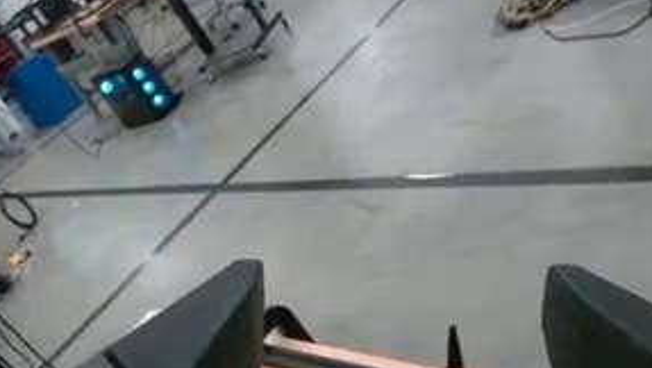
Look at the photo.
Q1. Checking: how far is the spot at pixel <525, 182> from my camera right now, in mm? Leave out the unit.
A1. 2625

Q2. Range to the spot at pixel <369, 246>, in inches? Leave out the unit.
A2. 110.6

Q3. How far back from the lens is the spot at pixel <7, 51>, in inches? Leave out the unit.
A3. 233.4

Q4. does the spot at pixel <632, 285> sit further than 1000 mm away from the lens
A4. Yes.

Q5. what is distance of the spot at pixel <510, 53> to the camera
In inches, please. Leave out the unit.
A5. 139.8

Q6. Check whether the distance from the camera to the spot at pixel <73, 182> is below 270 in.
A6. Yes.

